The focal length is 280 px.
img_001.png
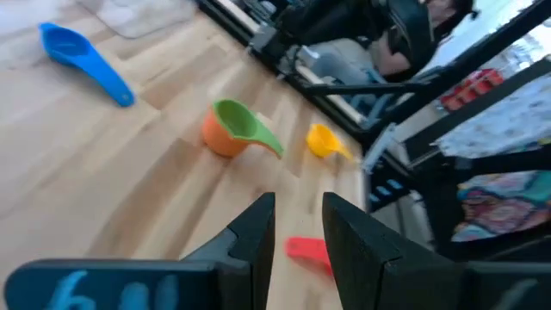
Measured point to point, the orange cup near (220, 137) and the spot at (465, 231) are 2896 millimeters apart.
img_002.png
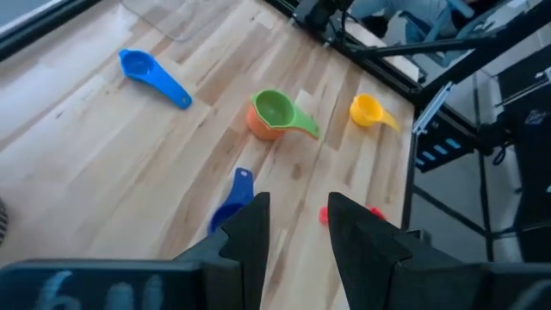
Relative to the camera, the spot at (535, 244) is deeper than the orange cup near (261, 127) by 1579 millimeters.
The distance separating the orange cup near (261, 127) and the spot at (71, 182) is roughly 292 millimeters.
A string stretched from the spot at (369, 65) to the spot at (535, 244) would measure 2324 millimeters.
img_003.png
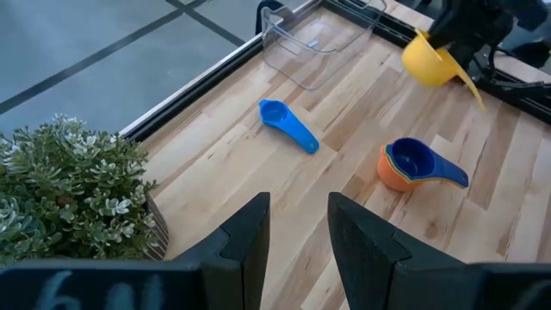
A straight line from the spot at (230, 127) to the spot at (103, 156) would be 279 millimeters long.
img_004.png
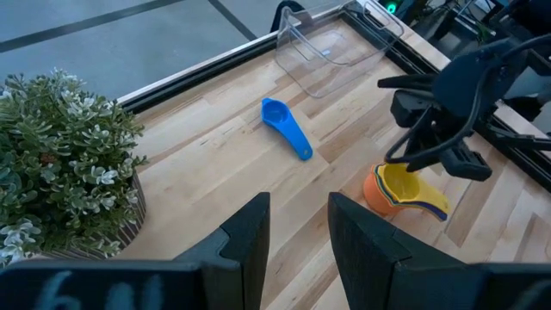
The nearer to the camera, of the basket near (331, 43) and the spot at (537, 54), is the spot at (537, 54).
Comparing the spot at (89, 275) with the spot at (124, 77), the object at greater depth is the spot at (124, 77).
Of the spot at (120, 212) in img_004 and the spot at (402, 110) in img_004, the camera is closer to the spot at (120, 212) in img_004.
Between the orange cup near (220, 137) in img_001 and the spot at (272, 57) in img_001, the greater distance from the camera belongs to the spot at (272, 57) in img_001.
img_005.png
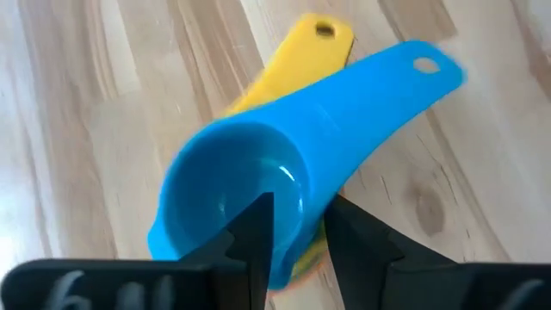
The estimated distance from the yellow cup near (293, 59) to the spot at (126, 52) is 148 millimeters.
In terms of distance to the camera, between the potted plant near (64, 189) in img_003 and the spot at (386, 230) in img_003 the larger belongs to the potted plant near (64, 189) in img_003.
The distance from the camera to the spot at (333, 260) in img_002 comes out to 482 millimeters.
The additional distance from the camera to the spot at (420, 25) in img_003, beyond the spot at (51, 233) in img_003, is 525 millimeters.
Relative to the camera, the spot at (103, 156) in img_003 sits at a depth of 250 millimeters.
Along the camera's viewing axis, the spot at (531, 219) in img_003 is 484 millimeters out.
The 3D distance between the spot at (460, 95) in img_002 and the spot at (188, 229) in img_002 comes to 3404 millimeters.
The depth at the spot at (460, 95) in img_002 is 2974 millimeters.
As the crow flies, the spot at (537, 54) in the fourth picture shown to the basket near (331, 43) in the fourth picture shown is 468 millimeters.
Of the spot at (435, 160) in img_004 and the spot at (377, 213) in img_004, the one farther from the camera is the spot at (377, 213) in img_004.
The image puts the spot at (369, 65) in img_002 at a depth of 760 millimeters.
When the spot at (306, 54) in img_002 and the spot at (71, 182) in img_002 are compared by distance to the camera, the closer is the spot at (71, 182) in img_002.
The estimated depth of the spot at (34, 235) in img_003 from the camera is 190 millimeters.
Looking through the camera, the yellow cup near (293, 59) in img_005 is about 126 millimeters away.
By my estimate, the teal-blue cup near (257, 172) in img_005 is 114 millimeters from the camera.
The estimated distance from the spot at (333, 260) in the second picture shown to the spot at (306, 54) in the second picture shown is 482 millimeters.
